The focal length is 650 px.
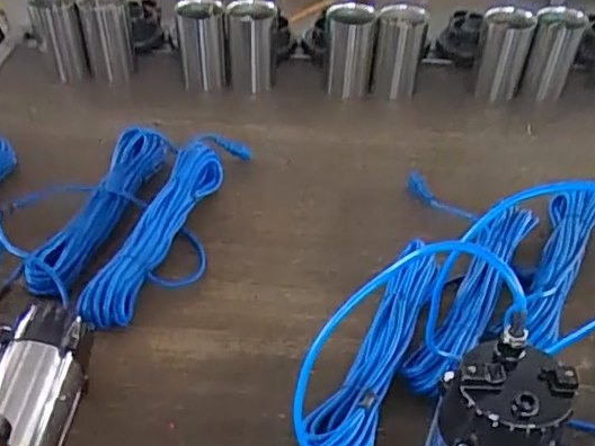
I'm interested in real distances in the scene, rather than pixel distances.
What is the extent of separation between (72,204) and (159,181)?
16.1cm

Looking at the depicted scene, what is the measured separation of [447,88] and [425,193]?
421 millimetres

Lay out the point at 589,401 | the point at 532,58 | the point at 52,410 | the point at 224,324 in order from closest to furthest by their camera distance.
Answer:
1. the point at 52,410
2. the point at 589,401
3. the point at 224,324
4. the point at 532,58

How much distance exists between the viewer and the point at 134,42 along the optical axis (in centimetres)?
153.4

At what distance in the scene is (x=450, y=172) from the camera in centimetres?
118.9

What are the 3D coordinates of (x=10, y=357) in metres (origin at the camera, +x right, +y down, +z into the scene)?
(-0.312, 0.147, 0.684)

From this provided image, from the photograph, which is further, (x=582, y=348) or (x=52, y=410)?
(x=582, y=348)

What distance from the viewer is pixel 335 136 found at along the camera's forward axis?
4.045 ft

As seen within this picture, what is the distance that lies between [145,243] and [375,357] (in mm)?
374

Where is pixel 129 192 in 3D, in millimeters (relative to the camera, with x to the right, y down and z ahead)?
(-258, -40, 1016)

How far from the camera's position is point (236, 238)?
1004mm

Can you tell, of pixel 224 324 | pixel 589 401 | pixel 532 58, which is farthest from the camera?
pixel 532 58

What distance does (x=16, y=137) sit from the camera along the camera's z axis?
125.8 cm

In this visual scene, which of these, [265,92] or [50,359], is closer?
[50,359]

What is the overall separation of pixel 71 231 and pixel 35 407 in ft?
1.099

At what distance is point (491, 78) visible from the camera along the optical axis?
4.425 ft

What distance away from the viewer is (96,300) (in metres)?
0.814

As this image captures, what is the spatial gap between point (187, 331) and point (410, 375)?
29.4 centimetres

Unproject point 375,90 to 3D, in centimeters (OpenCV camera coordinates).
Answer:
(14.9, -24.2, 134.3)

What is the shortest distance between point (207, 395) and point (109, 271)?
0.216 meters

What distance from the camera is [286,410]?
732 millimetres

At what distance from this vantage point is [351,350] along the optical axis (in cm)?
82.9

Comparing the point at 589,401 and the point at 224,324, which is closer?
the point at 589,401
